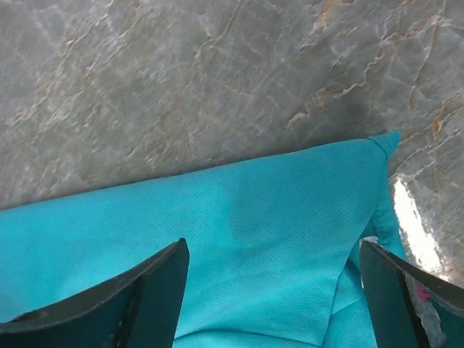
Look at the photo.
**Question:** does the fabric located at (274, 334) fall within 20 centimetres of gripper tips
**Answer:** yep

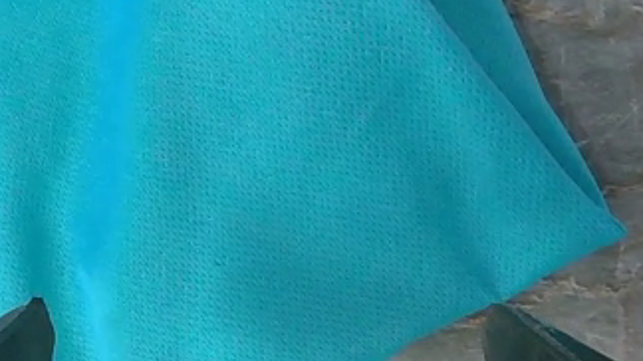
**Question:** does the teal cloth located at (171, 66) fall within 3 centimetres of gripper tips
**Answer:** nope

